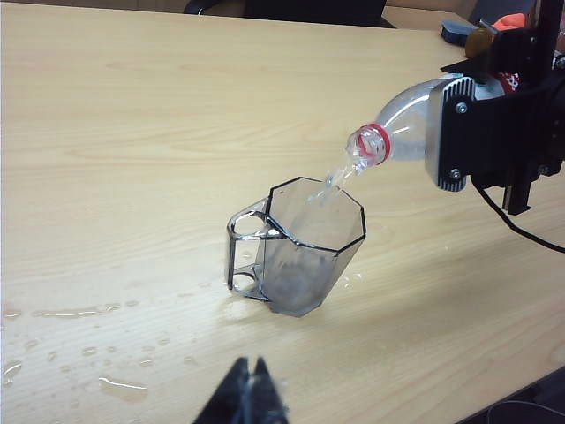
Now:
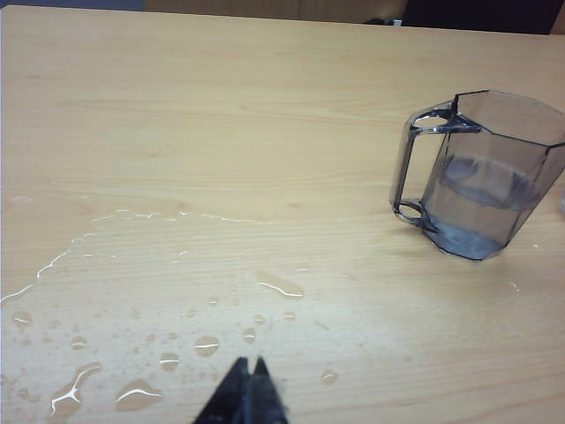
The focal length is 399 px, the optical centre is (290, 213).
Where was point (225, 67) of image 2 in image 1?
[47, 90]
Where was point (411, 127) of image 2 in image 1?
[232, 231]
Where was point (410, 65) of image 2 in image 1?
[252, 76]
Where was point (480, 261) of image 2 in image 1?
[304, 315]
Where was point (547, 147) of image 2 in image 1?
[336, 252]
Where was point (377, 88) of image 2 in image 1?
[219, 111]
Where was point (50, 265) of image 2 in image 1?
out of view
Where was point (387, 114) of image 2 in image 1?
[229, 146]
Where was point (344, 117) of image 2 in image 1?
[186, 155]
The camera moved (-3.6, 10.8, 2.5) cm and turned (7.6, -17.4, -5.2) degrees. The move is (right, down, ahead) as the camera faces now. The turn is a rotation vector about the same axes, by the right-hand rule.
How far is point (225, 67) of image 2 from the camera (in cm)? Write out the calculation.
Match in image 1: (47, 90)
Lens distortion: small
Corrected for the turn = (47, 90) rotated by (-7.6, 17.4, 5.2) degrees = (203, 144)
Disparity in y = 144 - 67 = 77 px
Pixels from centre = 144 - 213 = -69 px
Depth = (focal length × move down - pixels from centre × move ahead) / disparity = (399 × 10.8 - (-69) × 2.5) / 77 = (4309.2 - (-172.5)) / 77 = 4481.7 / 77 = 58.2 cm
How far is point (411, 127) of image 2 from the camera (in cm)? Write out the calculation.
Match in image 1: (232, 231)
Lens distortion: small
Corrected for the turn = (232, 231) rotated by (-7.6, 17.4, 5.2) degrees = (350, 285)
Disparity in y = 285 - 127 = 158 px
Pixels from centre = 285 - 213 = 72 px
Depth = (focal length × move down - pixels from centre × move ahead) / disparity = (399 × 10.8 - 72 × 2.5) / 158 = (4309.2 - 180) / 158 = 4129.2 / 158 = 26.1 cm
